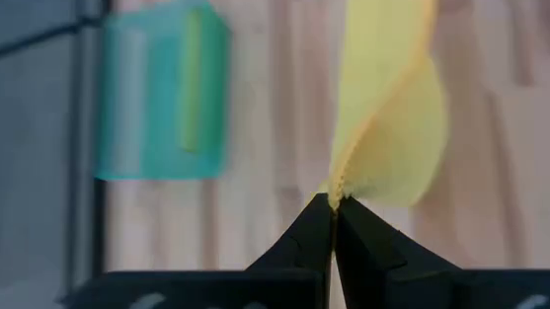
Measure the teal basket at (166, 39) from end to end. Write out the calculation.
Actual span ≈ 26.7 cm
Opposite edges: (160, 179), (166, 3)
Span in the image = √((166 − 160)² + (179 − 3)²) = 176 px
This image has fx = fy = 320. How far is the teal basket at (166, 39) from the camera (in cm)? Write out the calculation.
Distance = focal length × actual span ÷ span in the image = 320 × 26.7 ÷ 176 = 48.5 cm
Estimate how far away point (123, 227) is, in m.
0.519
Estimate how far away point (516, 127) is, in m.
0.333
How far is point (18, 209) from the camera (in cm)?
206.6
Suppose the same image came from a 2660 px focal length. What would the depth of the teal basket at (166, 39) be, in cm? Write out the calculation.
Distance = focal length × actual span ÷ span in the image = 2660 × 26.7 ÷ 176 = 403.5 cm
